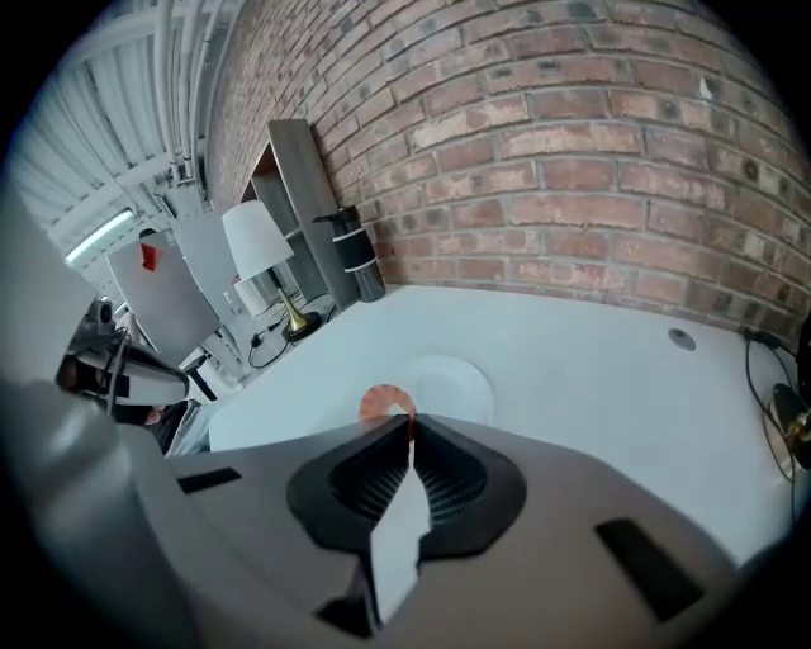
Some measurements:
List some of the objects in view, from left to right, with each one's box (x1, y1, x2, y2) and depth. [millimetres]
- white table lamp: [223, 200, 321, 342], 365 mm
- brass lamp base: [269, 270, 322, 342], 509 mm
- black coffee grinder: [314, 205, 385, 303], 441 mm
- white plate: [390, 355, 494, 426], 243 mm

